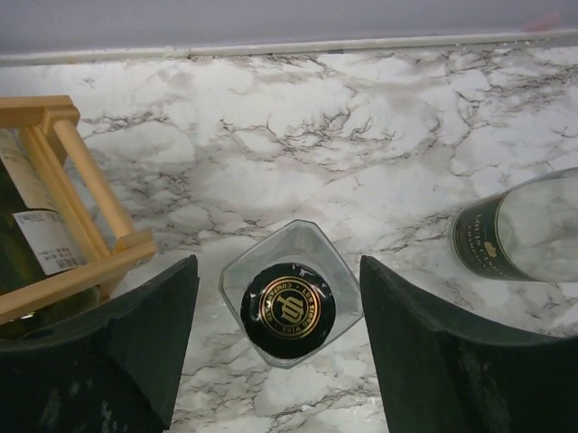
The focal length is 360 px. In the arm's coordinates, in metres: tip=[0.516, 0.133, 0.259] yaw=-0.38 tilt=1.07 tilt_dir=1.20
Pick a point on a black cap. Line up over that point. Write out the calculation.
Black cap: pixel (287, 304)
Spot straight below the gripper: (277, 265)
Offset right in the image ≈ 0.006 m
Offset up in the image ≈ -0.014 m
Image right, in the arm's axes = (cos(yaw), sin(yaw)) = (cos(-0.38), sin(-0.38)) = (0.929, -0.371)
Image up, in the arm's axes = (-sin(yaw), cos(yaw)) = (0.371, 0.929)
Move = offset right × image right + offset up × image up = 0.006 × (0.929, -0.371) + (-0.014) × (0.371, 0.929) = (0.000, -0.015) m
Target = tip + move = (0.516, 0.133) + (0.000, -0.015) = (0.516, 0.118) m
Length of the move = √(0.000² + (-0.015)²) = 0.015 m
Lined up before moving (within 0.02 m)? 0.015 < 0.02, so yes
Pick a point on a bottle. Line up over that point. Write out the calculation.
Bottle: pixel (517, 234)
Spot straight below the gripper: (277, 265)
Offset right in the image ≈ 0.172 m
Offset up in the image ≈ 0.028 m
Image right, in the arm's axes = (cos(yaw), sin(yaw)) = (cos(-0.38), sin(-0.38)) = (0.929, -0.371)
Image up, in the arm's axes = (-sin(yaw), cos(yaw)) = (0.371, 0.929)
Move = offset right × image right + offset up × image up = 0.172 × (0.929, -0.371) + 0.028 × (0.371, 0.929) = (0.170, -0.038) m
Target = tip + move = (0.516, 0.133) + (0.170, -0.038) = (0.686, 0.095) m
Length of the move = √(0.170² + (-0.038)²) = 0.174 m
Lined up before moving (within 0.02 m)? 0.174 ≥ 0.02, so no
